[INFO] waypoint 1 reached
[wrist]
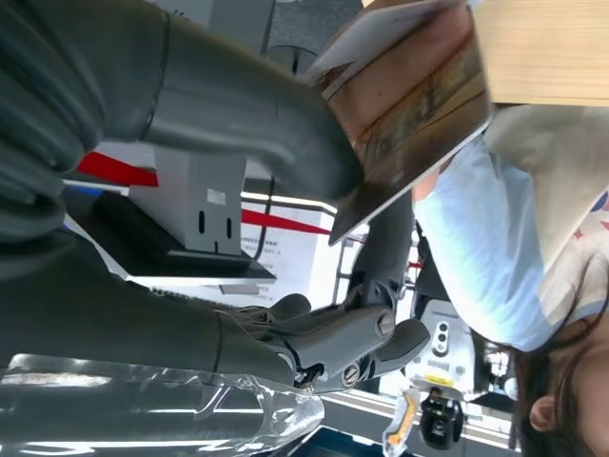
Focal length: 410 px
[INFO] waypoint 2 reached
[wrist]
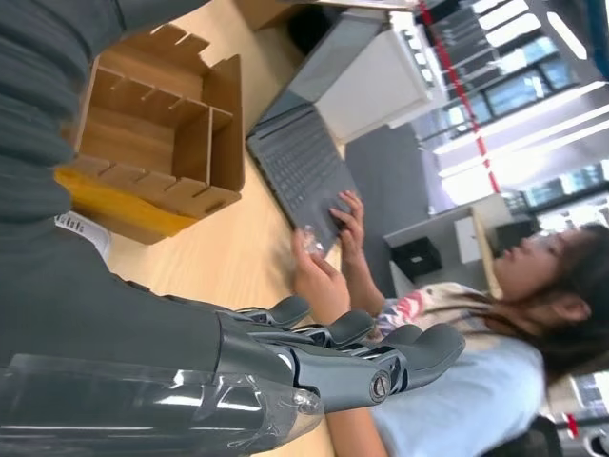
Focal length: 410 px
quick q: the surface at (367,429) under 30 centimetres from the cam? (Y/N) N
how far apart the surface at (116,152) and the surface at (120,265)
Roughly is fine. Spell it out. eleven centimetres
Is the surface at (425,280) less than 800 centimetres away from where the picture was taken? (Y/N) Y
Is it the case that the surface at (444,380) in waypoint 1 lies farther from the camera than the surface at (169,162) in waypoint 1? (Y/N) Y
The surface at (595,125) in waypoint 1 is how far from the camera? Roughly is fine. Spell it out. fifty-two centimetres
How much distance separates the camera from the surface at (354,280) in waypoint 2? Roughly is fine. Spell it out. seventy-nine centimetres
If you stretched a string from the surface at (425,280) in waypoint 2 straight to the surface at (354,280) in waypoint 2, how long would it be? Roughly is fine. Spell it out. two hundred fifty-three centimetres
